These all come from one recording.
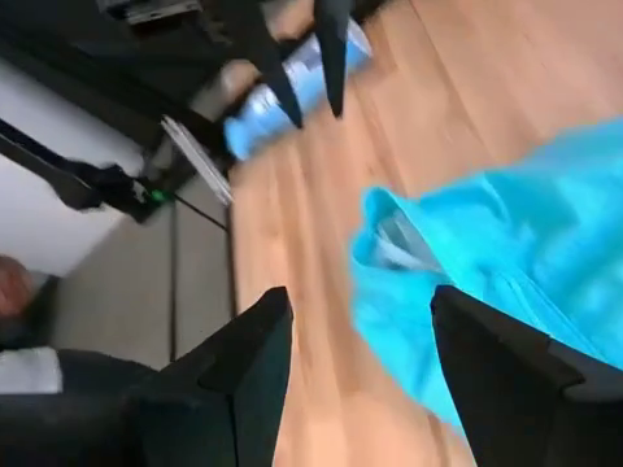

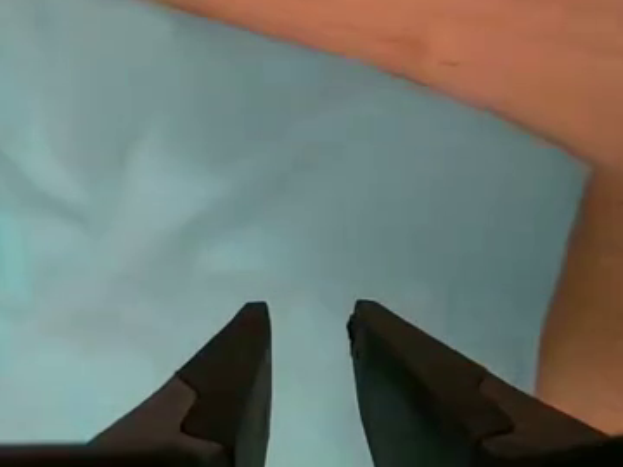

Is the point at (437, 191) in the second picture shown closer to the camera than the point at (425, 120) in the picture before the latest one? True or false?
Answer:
True
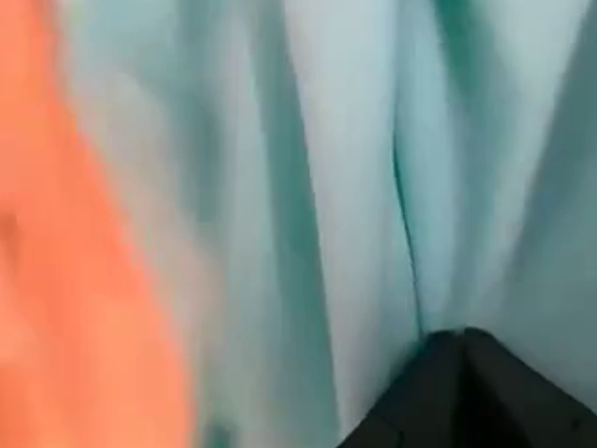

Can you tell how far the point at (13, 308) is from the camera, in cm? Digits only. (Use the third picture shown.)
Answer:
22.8
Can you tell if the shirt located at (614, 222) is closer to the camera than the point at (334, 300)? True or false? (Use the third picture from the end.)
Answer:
True
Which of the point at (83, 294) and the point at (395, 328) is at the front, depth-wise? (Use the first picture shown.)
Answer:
point at (395, 328)
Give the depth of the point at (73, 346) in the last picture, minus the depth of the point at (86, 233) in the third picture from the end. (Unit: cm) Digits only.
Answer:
-274.4
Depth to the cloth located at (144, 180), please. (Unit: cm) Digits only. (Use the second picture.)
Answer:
22.0
